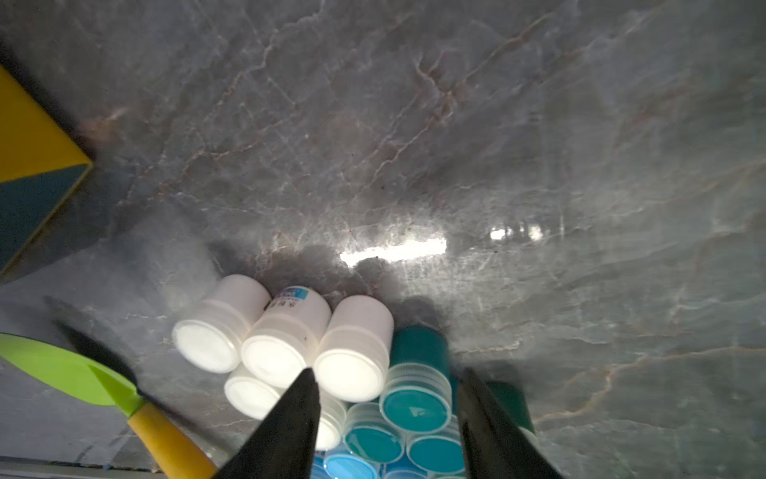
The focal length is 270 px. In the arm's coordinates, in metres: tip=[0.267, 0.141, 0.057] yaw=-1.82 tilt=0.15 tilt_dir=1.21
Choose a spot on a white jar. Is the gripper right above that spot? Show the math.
White jar: pixel (280, 346)
Where the gripper would land: (399, 297)
Error right in the picture ≈ -0.049 m
Error up in the picture ≈ -0.006 m
Picture right, in the arm's axes = (cos(yaw), sin(yaw)) = (cos(-1.82), sin(-1.82)) = (-0.247, -0.969)
Picture up, in the arm's axes = (-sin(yaw), cos(yaw)) = (0.969, -0.247)
Move = error right × picture right + error up × picture up = -0.049 × (-0.247, -0.969) + (-0.006) × (0.969, -0.247) = (0.006, 0.049) m
Goal = tip + move = (0.267, 0.141) + (0.006, 0.049) = (0.273, 0.190) m
Length of the move = √(0.006² + 0.049²) = 0.049 m
Lined up (within 0.02 m)? 0.049 ≥ 0.02, so no
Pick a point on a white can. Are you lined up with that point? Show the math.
White can: pixel (211, 330)
Where the gripper would land: (399, 297)
Error right in the picture ≈ -0.081 m
Error up in the picture ≈ -0.002 m
Picture right, in the arm's axes = (cos(yaw), sin(yaw)) = (cos(-1.82), sin(-1.82)) = (-0.247, -0.969)
Picture up, in the arm's axes = (-sin(yaw), cos(yaw)) = (0.969, -0.247)
Move = error right × picture right + error up × picture up = -0.081 × (-0.247, -0.969) + (-0.002) × (0.969, -0.247) = (0.018, 0.079) m
Goal = tip + move = (0.267, 0.141) + (0.018, 0.079) = (0.285, 0.220) m
Length of the move = √(0.018² + 0.079²) = 0.081 m
Lined up (within 0.02 m)? 0.081 ≥ 0.02, so no
